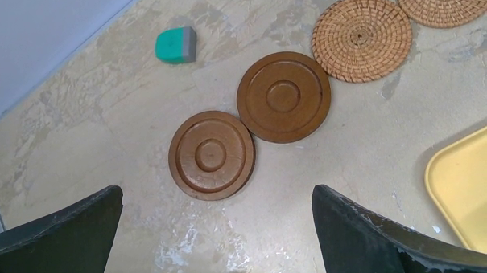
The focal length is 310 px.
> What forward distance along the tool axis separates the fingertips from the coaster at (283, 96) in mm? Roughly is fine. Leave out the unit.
203
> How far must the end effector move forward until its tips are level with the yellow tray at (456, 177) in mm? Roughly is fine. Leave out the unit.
95
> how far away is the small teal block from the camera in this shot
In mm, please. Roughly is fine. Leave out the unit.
408
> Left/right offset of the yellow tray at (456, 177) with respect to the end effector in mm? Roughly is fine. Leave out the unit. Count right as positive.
227
